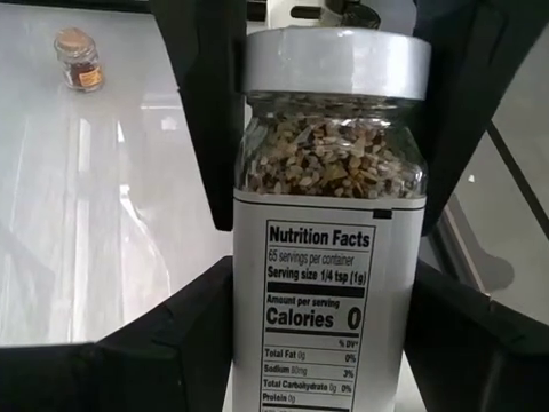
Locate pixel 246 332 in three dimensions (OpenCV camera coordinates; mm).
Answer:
(-7, 31, 90)

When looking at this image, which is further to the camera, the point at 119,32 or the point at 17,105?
the point at 119,32

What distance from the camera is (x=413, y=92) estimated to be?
0.255ft

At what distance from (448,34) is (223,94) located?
52 millimetres

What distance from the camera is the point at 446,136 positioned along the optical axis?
8.5cm

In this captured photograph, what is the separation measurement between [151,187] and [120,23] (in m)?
0.272

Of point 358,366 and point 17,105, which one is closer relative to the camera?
point 358,366

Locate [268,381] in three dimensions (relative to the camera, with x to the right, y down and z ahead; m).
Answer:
(-0.001, 0.044, 0.093)

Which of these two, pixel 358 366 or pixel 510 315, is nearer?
pixel 510 315

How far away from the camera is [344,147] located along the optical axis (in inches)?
3.06

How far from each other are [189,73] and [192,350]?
0.191ft

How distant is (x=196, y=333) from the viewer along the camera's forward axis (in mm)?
66

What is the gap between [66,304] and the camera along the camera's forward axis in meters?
0.324

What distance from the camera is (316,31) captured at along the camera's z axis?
0.238 ft

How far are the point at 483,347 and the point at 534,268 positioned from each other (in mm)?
1799

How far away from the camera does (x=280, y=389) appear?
0.094m

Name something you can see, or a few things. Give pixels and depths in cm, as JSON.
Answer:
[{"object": "white-capped spice jar", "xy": [328, 172], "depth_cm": 7.8}]

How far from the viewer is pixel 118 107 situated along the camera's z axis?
0.442m
